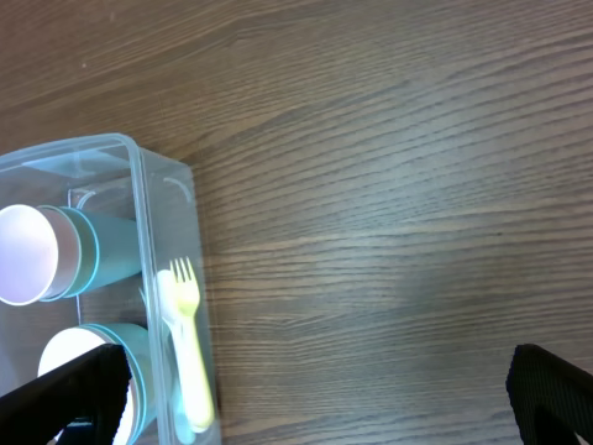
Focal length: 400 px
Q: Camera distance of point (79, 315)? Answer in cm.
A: Its depth is about 44.8 centimeters.
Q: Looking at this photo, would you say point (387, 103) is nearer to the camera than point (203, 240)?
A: Yes
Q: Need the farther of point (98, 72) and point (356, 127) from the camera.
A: I'd go with point (98, 72).
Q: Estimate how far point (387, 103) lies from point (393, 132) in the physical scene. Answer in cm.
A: I'd say 2.7 centimeters.
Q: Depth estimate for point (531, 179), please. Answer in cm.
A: That's 31.0 centimeters.
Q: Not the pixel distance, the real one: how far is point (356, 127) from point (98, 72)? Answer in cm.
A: The distance is about 29.7 centimeters.
